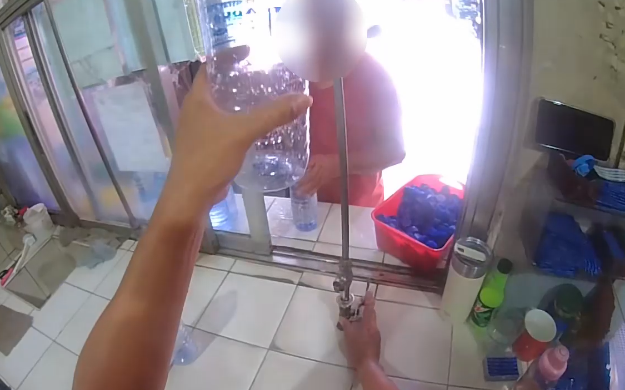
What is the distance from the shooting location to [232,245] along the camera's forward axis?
0.978 metres

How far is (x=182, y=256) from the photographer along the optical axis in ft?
0.816

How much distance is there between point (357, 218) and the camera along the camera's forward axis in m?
1.083

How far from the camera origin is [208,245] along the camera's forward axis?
38.50 inches

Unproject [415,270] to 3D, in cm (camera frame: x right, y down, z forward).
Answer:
(27.2, 18.9, 84.8)

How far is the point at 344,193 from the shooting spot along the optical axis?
1.734ft

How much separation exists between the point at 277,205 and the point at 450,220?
1.856 ft

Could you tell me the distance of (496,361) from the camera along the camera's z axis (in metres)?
0.598

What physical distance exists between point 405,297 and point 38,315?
3.585ft

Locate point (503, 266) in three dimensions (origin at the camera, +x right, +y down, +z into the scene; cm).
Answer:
(39.2, 12.6, 60.1)

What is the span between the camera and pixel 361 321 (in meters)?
0.662

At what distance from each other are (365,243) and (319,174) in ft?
0.765

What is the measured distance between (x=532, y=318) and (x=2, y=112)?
2.073m

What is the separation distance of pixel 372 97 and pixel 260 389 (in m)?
0.851

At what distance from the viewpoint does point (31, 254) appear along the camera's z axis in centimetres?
103.2

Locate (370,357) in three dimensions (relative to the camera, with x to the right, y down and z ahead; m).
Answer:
(0.122, 0.311, 0.609)

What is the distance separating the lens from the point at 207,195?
0.246m

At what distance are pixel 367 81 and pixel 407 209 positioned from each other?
15.70 inches
